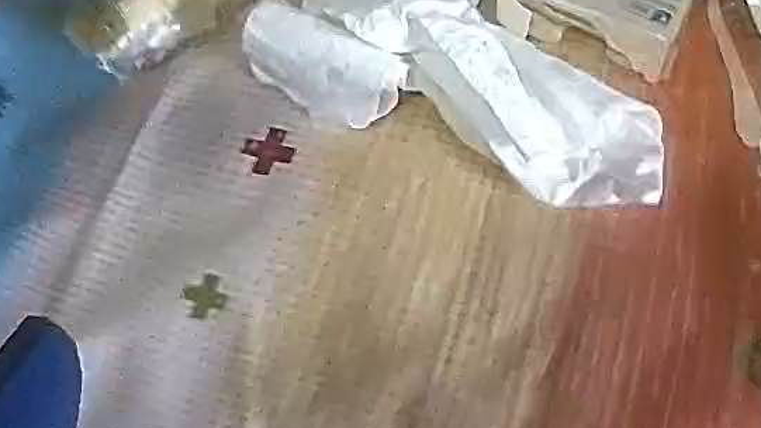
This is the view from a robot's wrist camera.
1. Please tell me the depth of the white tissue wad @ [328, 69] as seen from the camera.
The depth of the white tissue wad @ [328, 69] is 0.304 m.
